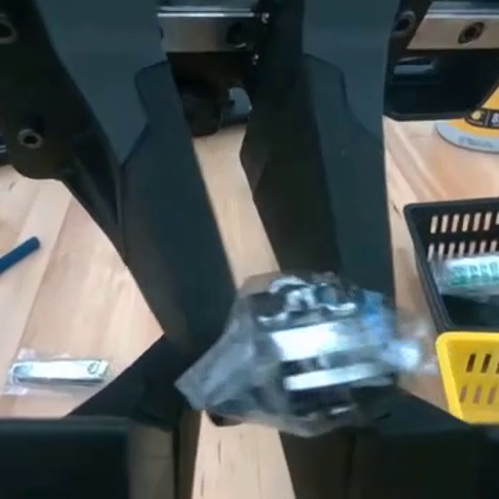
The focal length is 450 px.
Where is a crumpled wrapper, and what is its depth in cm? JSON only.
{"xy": [358, 333], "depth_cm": 5.8}
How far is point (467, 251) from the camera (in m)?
0.320
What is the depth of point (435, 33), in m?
0.109
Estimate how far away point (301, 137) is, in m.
0.078
